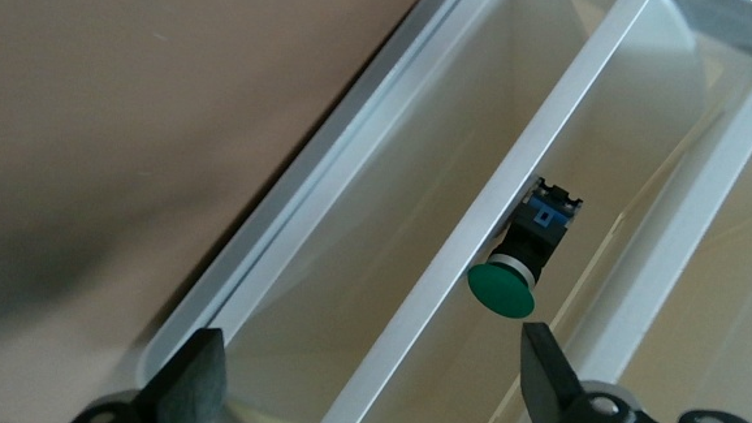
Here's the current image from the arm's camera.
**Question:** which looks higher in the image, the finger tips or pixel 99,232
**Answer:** Pixel 99,232.

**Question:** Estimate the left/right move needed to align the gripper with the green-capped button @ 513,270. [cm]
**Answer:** Right by 6.0 centimetres.

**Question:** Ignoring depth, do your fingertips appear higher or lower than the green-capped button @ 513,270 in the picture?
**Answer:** Lower.

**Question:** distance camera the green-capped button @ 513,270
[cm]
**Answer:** 23.5 centimetres.

